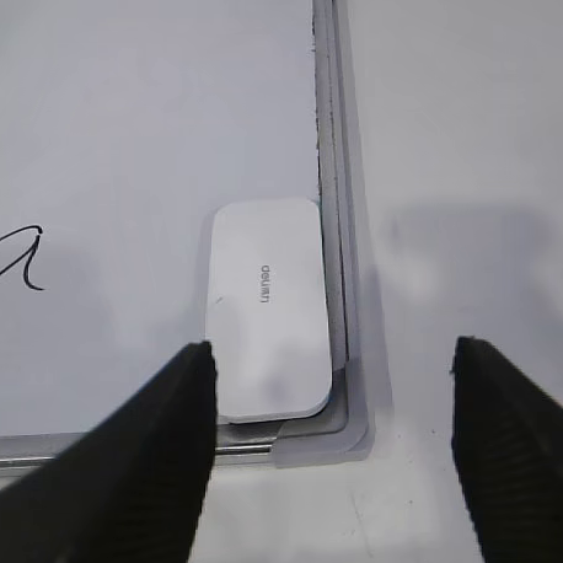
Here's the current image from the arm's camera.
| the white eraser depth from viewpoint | 0.30 metres. |
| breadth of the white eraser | 0.06 metres. |
